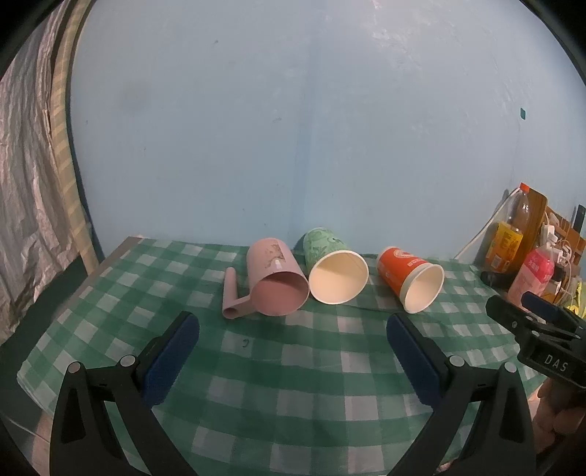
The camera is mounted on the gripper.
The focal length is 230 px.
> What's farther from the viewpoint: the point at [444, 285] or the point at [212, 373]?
point at [444, 285]
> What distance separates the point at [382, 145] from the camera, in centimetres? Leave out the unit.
34.9
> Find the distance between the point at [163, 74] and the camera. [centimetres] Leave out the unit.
26.4
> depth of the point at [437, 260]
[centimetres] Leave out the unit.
46.3
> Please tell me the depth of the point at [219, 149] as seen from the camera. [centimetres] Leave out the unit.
34.6
